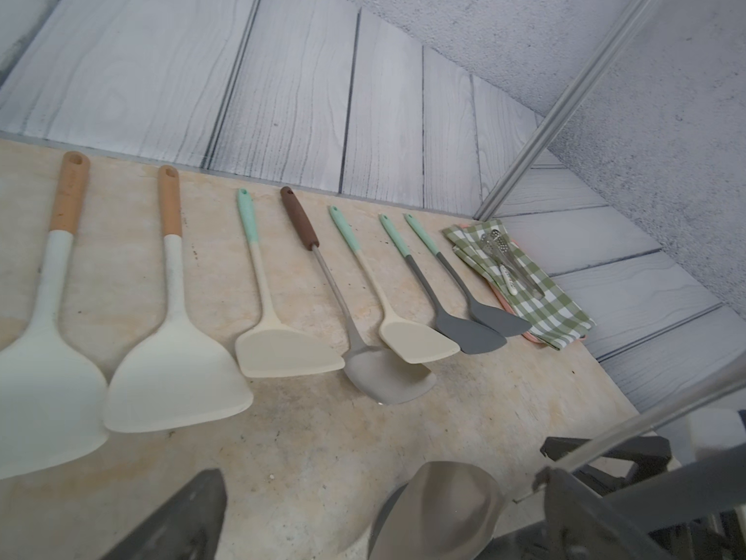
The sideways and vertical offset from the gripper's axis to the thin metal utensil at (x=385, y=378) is 0.01 meters to the right and 0.15 meters down.
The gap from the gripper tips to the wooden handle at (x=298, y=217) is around 0.42 meters.
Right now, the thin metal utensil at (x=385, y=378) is 0.26 meters from the gripper tips.
